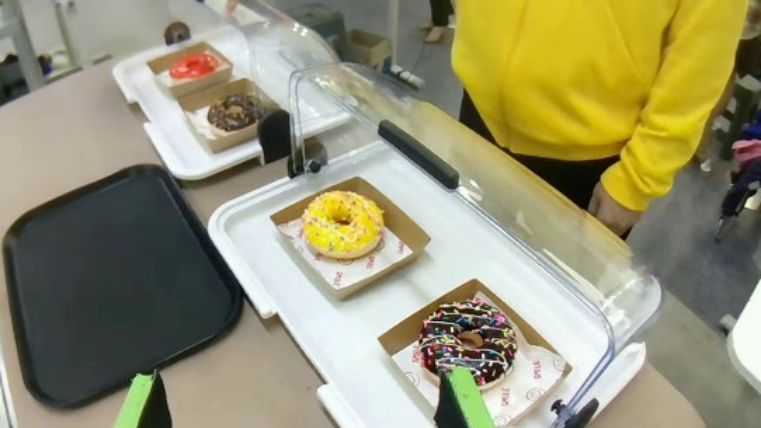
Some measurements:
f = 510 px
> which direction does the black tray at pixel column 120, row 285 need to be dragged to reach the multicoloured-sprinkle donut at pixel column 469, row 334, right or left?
right
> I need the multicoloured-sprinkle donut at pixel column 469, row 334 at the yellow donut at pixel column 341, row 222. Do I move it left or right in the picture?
left
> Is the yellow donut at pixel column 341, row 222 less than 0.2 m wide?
Yes.
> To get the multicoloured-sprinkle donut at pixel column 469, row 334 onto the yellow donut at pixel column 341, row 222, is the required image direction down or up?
up
